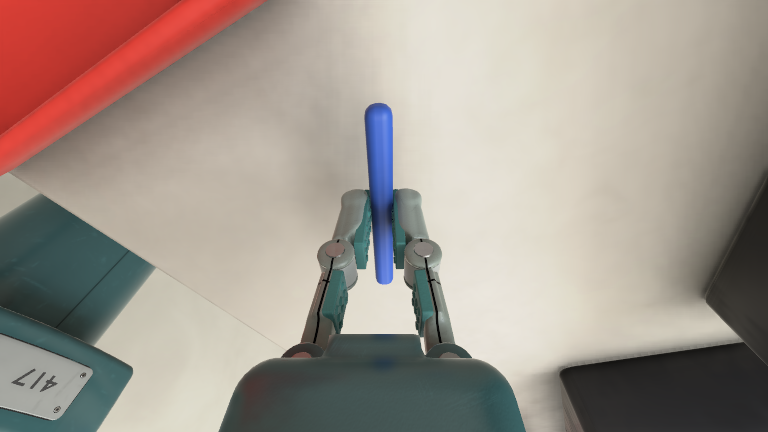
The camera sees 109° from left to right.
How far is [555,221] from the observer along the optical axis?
186 mm

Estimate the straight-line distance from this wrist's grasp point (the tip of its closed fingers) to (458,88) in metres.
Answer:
0.072

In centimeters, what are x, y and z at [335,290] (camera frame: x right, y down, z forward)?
(-1.5, 2.3, 8.4)

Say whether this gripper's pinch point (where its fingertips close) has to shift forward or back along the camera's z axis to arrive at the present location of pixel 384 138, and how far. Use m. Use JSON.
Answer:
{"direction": "back", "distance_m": 0.022}

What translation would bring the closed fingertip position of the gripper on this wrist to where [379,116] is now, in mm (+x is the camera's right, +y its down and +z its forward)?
(0, -34, -27)

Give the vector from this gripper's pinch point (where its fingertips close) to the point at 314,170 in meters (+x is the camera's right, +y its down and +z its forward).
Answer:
(-0.040, -0.028, 0.041)

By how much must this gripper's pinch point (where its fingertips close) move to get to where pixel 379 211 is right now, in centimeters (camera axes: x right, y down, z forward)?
(-0.1, -0.3, 0.0)

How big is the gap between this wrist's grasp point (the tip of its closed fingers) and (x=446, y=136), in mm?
61

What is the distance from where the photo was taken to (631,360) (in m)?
0.319

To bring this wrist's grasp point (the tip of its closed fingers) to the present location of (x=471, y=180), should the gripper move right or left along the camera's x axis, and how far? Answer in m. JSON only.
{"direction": "right", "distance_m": 0.053}

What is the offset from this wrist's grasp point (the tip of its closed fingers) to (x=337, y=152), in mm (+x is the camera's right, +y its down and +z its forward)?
(-25, -36, 33)

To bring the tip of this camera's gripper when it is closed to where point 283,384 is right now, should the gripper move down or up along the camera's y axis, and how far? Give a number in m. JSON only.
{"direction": "down", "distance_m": 0.031}

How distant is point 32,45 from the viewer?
11.7 cm

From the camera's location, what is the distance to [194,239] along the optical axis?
0.657 feet

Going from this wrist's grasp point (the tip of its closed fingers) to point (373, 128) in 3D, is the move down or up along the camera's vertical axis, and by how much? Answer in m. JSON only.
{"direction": "up", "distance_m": 0.031}

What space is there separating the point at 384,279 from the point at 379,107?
0.092 metres

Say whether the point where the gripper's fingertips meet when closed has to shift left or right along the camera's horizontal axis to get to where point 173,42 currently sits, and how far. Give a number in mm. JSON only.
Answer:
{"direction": "left", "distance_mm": 62}

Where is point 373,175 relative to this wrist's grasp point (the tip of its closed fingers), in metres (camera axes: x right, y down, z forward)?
(-0.003, -0.017, -0.012)
